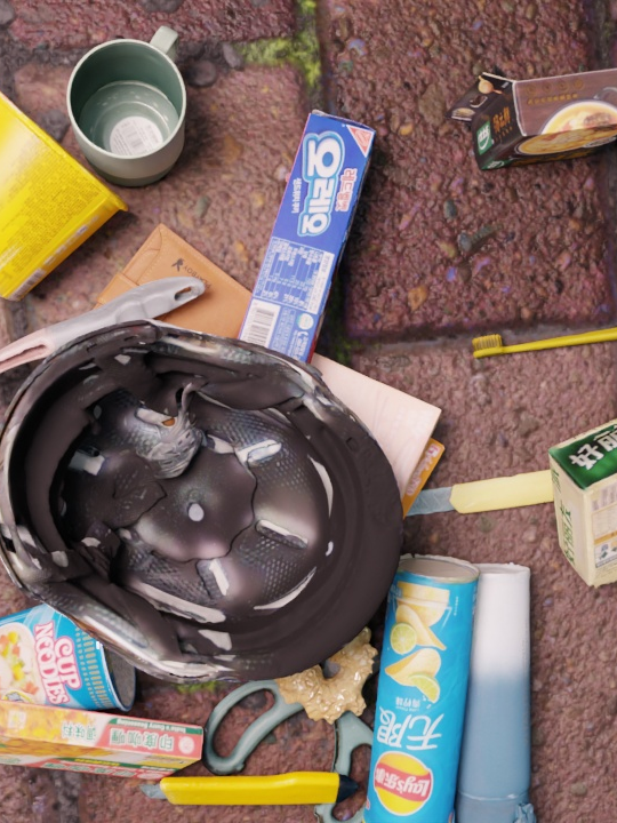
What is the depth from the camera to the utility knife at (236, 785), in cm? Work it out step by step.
Opposite edges: (143, 791), (357, 787)
Physical span parallel to the image plane ~ 16.6 cm
Apparent span = sqrt((357 - 143)**2 + (791 - 787)**2) = 214 px
Focal length ~ 1050 px
Distance = focal length * physical span / apparent span = 1050 * 16.6 / 214 = 81.4 cm
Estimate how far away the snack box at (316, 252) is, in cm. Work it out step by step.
Opposite edges: (347, 119), (275, 350)
Physical span parallel to the image plane ~ 18.5 cm
Apparent span = sqrt((347 - 275)**2 + (350 - 119)**2) = 242 px
Distance = focal length * physical span / apparent span = 1050 * 18.5 / 242 = 80.3 cm
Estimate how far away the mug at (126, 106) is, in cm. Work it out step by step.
Opposite edges: (127, 39), (127, 187)
Physical span parallel to the image plane ~ 11.0 cm
Apparent span = 187 - 39 = 148 px
Distance = focal length * physical span / apparent span = 1050 * 11.0 / 148 = 78.0 cm
